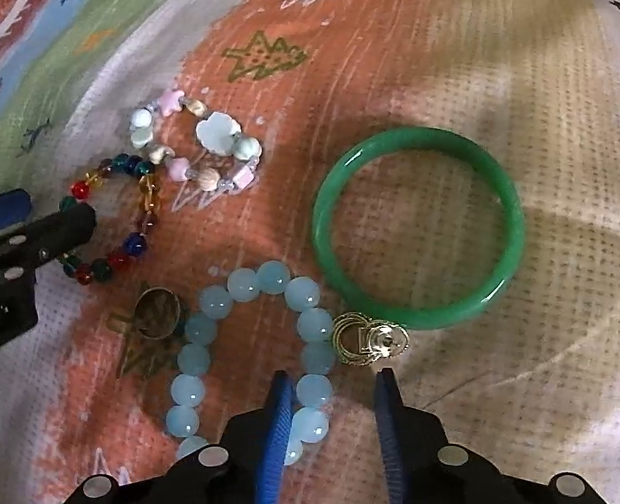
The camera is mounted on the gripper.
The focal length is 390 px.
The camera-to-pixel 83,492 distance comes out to 0.060 metres.
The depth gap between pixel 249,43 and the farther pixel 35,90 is 0.033 metres.
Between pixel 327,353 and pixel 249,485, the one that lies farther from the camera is pixel 327,353.
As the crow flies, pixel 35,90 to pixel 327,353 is 0.266 metres.
